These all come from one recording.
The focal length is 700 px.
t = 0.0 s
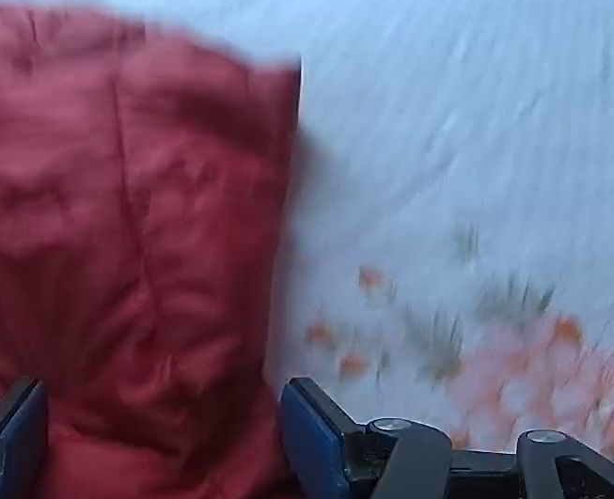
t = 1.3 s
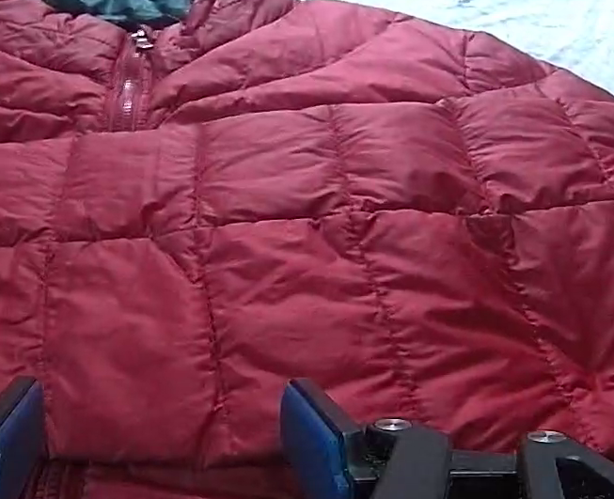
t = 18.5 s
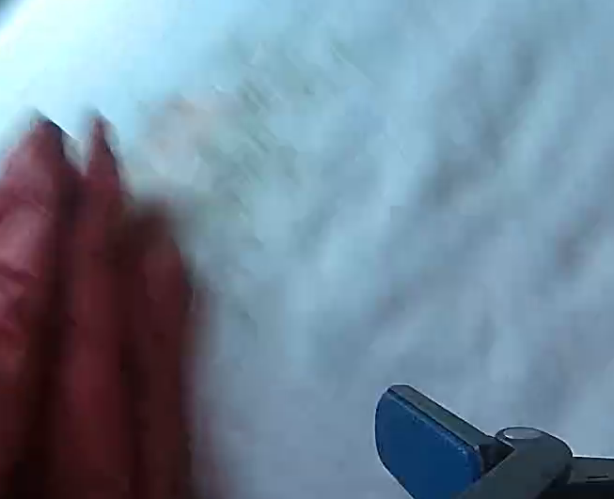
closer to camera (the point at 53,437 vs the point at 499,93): point at 53,437
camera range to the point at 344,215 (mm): 250
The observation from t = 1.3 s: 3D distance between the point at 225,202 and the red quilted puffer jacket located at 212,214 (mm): 7
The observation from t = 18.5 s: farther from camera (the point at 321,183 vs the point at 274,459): point at 321,183
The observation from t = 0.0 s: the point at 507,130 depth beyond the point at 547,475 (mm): 198
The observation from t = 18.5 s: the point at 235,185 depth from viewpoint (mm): 303
